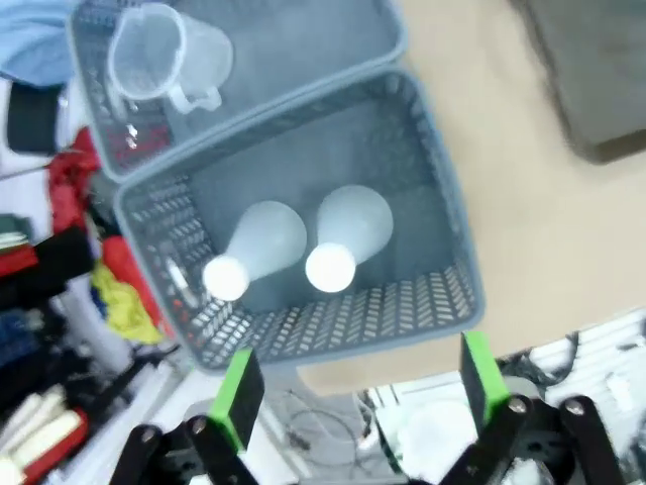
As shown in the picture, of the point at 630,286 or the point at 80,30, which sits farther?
the point at 630,286

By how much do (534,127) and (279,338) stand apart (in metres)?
0.363

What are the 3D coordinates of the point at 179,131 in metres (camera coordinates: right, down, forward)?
(-0.183, -0.145, 0.417)

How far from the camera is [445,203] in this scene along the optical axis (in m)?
0.380

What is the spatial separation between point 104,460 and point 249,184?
5.008 feet

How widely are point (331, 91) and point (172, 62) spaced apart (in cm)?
24.7

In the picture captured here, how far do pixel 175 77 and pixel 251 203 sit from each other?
0.599ft

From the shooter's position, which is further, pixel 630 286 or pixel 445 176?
pixel 630 286

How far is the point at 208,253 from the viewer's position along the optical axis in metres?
0.447

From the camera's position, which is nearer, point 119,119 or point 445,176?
point 445,176

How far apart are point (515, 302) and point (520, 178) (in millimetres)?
153

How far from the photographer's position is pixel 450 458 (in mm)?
518

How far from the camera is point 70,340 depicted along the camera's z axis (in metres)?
2.022

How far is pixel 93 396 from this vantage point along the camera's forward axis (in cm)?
202.2

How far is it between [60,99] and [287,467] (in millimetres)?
1848

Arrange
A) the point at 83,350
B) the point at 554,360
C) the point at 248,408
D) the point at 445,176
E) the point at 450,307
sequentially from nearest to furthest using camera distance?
1. the point at 248,408
2. the point at 445,176
3. the point at 450,307
4. the point at 554,360
5. the point at 83,350

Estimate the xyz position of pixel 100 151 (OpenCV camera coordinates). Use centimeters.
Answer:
(-22.4, -9.7, 30.9)

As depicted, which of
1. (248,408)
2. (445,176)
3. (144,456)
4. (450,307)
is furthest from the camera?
(450,307)

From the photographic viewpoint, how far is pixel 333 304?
16.84 inches

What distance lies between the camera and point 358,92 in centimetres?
29.8

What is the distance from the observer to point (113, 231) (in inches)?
55.81

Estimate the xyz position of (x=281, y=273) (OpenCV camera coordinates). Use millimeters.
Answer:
(-55, 30, 451)

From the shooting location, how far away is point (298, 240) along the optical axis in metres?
0.409
